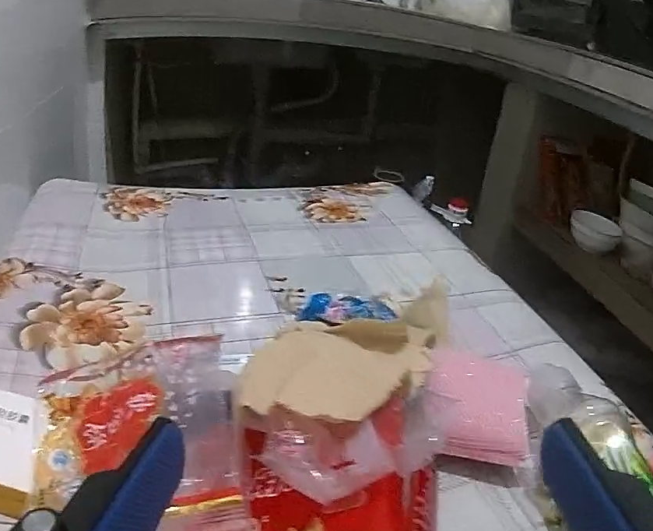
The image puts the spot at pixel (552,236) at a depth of 39.1 inches.
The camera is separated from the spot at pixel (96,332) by 14.6 inches.
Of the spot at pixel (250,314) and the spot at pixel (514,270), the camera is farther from the spot at pixel (514,270).
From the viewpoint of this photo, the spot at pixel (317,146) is 57.0 inches away.
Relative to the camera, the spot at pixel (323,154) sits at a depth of 57.7 inches.
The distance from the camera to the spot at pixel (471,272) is 21.5 inches.
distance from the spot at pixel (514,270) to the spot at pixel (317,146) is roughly 27.3 inches
